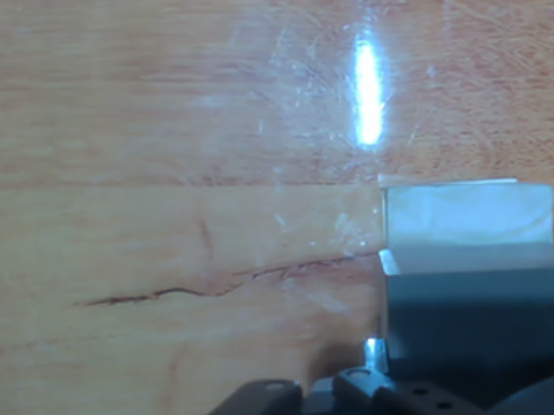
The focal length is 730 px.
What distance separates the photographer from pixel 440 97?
1.185ft

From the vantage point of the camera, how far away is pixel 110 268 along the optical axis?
15.17 inches

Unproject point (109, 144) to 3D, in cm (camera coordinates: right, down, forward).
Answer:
(-8.4, -3.2, 38.3)

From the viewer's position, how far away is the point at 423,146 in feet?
1.192

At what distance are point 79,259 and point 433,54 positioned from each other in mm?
207

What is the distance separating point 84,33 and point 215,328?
0.164 meters

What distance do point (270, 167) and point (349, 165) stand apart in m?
0.040

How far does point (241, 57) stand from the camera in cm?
37.3

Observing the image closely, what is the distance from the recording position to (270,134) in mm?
373

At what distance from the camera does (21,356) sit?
0.392 m

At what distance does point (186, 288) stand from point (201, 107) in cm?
9.2

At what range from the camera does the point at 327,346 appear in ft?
1.226

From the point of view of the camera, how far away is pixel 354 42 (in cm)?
36.6

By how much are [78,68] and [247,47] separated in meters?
0.086

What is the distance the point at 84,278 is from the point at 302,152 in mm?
127

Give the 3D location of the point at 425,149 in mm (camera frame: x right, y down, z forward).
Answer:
(75, -29, 363)

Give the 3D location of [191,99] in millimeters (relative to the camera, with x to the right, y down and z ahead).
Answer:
(-43, -55, 377)

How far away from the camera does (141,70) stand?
0.380 metres
